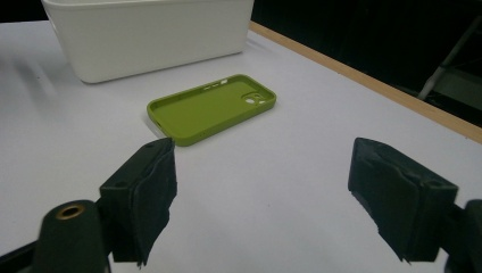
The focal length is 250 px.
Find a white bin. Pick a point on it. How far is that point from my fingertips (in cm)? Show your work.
Where the fingertips would meet: at (260, 150), depth ~ 11.2 cm
White bin: at (124, 36), depth ~ 29.5 cm
Ahead = object depth - fingertip depth = 29.5 - 11.2 = 18.3 cm
Right of the fingertips ~ -14.8 cm
Down from the fingertips ~ -12.6 cm
Total distance = sqrt(ahead**2 + right**2 + down**2) = sqrt(18.3**2 + (-14.8)**2 + (-12.6)**2) = 26.7 cm
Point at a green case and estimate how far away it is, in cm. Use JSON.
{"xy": [194, 113], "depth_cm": 29.0}
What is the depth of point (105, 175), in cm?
21.3
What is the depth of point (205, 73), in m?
0.368
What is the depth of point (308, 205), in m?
0.217
